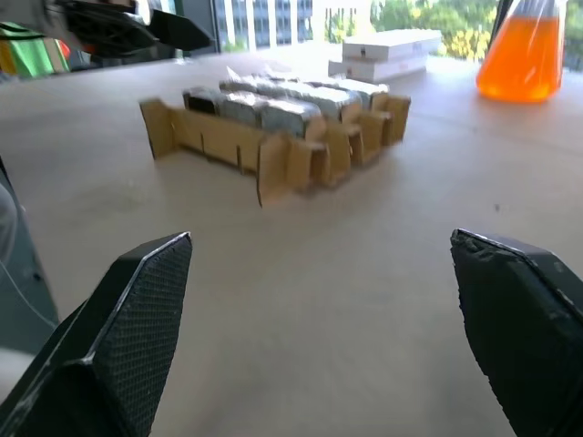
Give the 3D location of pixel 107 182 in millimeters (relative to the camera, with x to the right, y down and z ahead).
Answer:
(-139, -28, 279)

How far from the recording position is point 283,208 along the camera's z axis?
233mm

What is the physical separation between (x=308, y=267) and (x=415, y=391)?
7.9 cm

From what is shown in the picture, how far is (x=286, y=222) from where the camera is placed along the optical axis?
0.713 feet

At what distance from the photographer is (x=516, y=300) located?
0.070 m

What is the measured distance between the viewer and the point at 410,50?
22.03 inches

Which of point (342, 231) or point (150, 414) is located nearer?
point (150, 414)

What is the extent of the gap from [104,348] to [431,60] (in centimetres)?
77.2

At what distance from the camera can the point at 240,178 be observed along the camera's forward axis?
275 millimetres

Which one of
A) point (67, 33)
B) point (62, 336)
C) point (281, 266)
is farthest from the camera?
point (67, 33)

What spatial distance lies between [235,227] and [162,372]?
0.465 feet

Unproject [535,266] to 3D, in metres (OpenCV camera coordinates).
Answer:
(0.048, 0.009, 0.069)

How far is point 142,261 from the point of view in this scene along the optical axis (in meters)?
0.073

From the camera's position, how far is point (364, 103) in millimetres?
286

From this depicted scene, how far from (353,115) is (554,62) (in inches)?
11.98

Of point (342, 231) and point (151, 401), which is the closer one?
point (151, 401)

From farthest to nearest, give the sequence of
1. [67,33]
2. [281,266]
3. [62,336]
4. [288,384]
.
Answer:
[67,33] > [281,266] > [288,384] > [62,336]

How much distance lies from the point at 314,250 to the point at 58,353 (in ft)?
0.477

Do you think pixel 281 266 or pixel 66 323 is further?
pixel 281 266

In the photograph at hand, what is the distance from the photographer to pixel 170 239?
89mm

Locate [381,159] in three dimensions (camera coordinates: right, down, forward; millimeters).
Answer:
(78, -48, 296)

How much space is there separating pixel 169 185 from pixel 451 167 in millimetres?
217

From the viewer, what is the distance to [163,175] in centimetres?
28.8
